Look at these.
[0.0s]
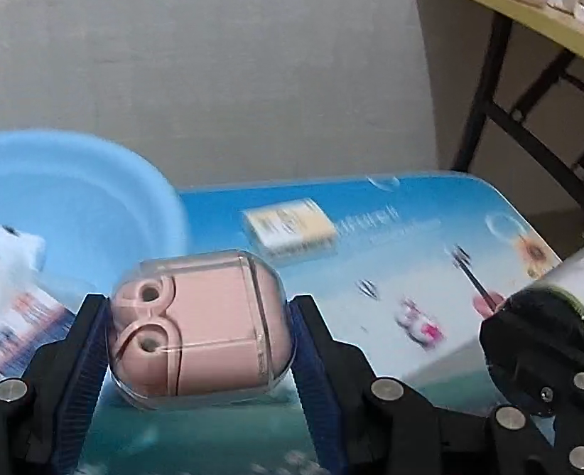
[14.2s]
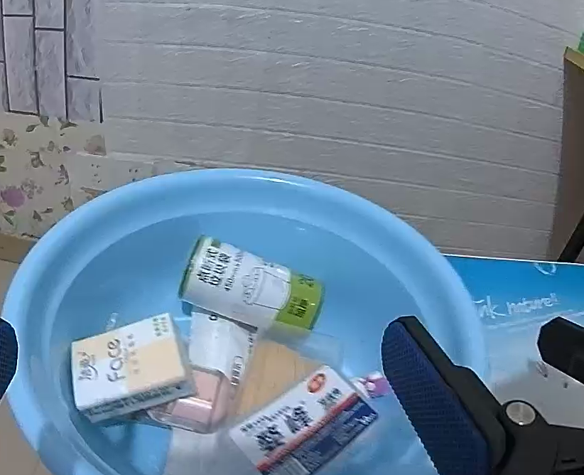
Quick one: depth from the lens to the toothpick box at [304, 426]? Maybe 20.5 cm.
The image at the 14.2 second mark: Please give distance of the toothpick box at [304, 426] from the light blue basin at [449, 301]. roughly 11.0 cm
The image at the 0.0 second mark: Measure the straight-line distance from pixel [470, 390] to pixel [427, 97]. Best guess: 77.4 cm.
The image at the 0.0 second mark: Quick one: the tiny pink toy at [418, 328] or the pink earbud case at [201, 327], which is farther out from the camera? The tiny pink toy is further.
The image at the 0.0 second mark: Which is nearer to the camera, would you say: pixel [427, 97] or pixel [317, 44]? Pixel [317, 44].
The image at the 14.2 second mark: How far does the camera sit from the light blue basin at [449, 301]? Close to 24.8 cm.
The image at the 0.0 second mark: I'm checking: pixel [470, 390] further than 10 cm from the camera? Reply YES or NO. YES.
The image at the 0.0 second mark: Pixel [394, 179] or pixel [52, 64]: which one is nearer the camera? Pixel [394, 179] is the nearer one.
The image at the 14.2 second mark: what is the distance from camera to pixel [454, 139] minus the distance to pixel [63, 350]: Just about 60.5 cm.
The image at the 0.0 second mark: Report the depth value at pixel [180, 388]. Pixel [180, 388] sits about 9.7 cm away.
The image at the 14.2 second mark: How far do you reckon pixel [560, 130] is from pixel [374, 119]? It's about 43.7 cm.
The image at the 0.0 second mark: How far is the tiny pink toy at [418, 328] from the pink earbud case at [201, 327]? Roughly 22.2 cm in a straight line.
